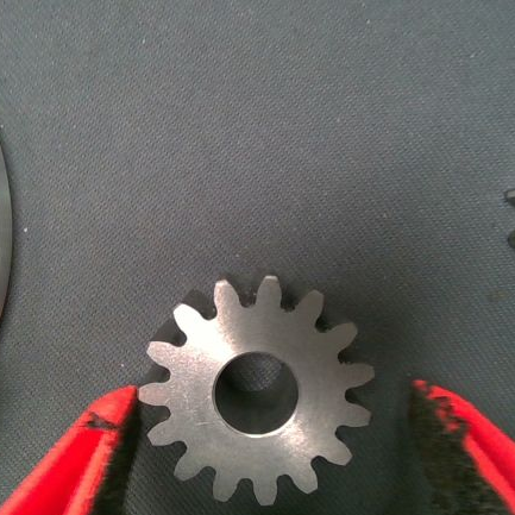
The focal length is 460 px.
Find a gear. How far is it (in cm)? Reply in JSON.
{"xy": [259, 327], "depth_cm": 7.7}
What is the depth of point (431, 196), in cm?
9.9
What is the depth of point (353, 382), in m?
0.077
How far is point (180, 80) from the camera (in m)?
0.098
